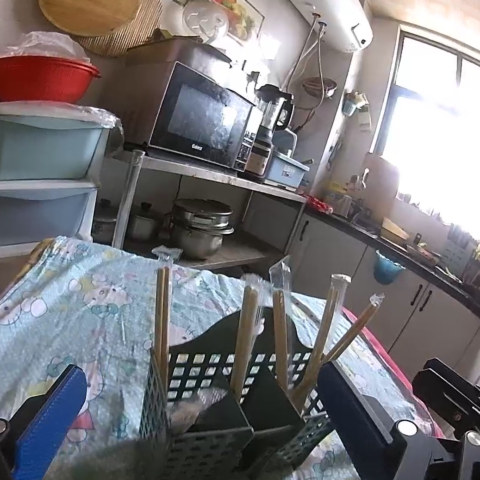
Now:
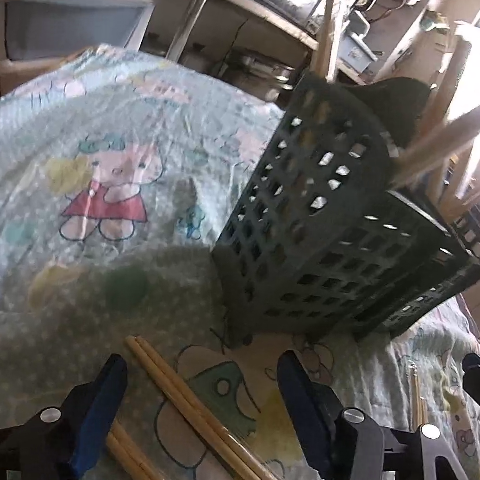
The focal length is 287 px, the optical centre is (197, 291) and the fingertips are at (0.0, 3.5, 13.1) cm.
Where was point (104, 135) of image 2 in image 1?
[63, 358]
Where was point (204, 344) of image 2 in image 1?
out of view
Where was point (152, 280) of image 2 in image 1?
[96, 468]
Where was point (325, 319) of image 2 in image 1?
[206, 477]
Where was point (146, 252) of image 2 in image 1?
[92, 453]
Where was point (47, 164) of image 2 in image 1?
[29, 389]
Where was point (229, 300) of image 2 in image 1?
[145, 472]
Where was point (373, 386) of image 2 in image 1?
out of view
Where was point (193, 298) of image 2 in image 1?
[121, 475]
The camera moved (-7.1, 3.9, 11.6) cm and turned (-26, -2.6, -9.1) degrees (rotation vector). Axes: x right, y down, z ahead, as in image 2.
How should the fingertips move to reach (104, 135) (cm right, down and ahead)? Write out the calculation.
In image 1: (63, 358)
Lens distortion: too large to triangulate
Estimated depth ≈ 20.5 cm
Right of the camera ≈ -7.7 cm
Down from the camera ≈ -13.1 cm
From the fingertips = (right, down, depth) - fingertips = (-7.7, -13.1, 20.5) - (0.0, 3.5, 13.1) = (-7.7, -16.6, 7.4) cm
Would closing now pinch that exact spot? no
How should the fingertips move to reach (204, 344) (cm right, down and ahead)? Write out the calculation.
In image 1: out of view, so can't triangulate
Estimated depth ≈ 13.7 cm
Right of the camera = (x - centre x) × depth / focal length = (204 - 197) × 13.7 / 287 = 0.3 cm
Down from the camera = (y - centre y) × depth / focal length = (344 - 291) × 13.7 / 287 = 2.5 cm
From the fingertips = (right, down, depth) - fingertips = (0.3, 2.5, 13.7) - (0.0, 3.5, 13.1) = (0.3, -1.0, 0.6) cm
Would closing now pinch that exact spot? maybe
